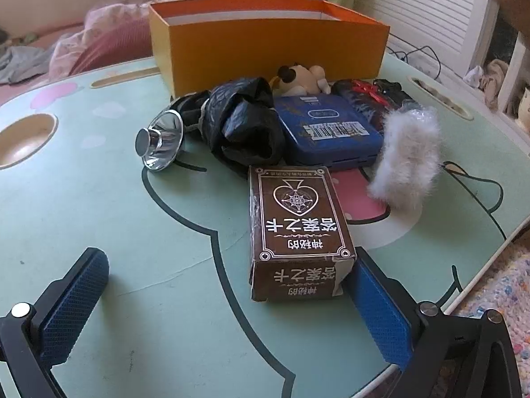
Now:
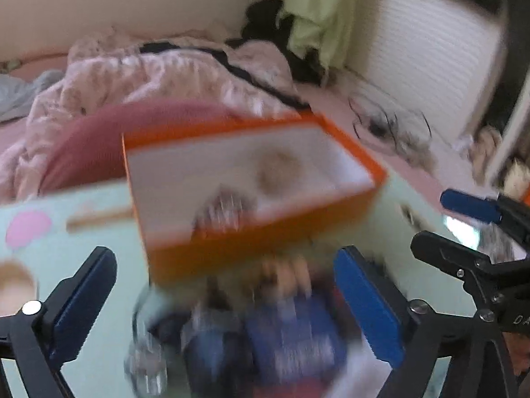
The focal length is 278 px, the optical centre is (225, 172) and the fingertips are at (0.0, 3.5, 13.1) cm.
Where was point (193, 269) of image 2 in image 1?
[214, 76]
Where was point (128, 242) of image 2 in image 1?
[153, 85]
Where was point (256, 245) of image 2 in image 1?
[273, 61]
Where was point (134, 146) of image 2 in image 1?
[161, 13]
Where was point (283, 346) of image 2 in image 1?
[312, 123]
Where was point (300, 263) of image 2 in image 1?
[317, 69]
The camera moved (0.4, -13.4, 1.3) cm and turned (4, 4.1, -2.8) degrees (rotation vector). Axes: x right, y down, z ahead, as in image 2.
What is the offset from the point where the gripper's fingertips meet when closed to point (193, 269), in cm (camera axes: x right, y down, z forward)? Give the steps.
In image 1: (214, 76)
Lens distortion: small
With the camera's turn undone = (214, 76) rotated by (-4, -4.1, 2.8) degrees = (199, 96)
Shift in y = 96 − 269 = -173 px
Pixels from centre = 96 − 172 = -76 px
Depth = (focal length × move down − pixels from centre × move ahead) ÷ shift = (278 × (-13.4) − (-76) × 1.3) ÷ (-173) = (-3725.2 − (-98.8)) ÷ (-173) = -3626.4 ÷ (-173) = 21.0 cm
Right of the camera ≈ -2.5 cm
Down from the camera ≈ 7.7 cm
Offset = (right, down, depth) − fingertips = (-2.5, 7.7, 21.0) − (0.0, 3.5, 13.1) = (-2.5, 4.2, 7.9) cm
Between the fingers? no
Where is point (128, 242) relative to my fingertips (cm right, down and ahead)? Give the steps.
In image 1: (153, 85)
Lens distortion: too large to triangulate
Depth by eye ≈ 23.7 cm
Right of the camera ≈ -8.8 cm
Down from the camera ≈ 6.4 cm
Offset = (right, down, depth) − fingertips = (-8.8, 6.4, 23.7) − (0.0, 3.5, 13.1) = (-8.8, 2.9, 10.6) cm
Between the fingers? no
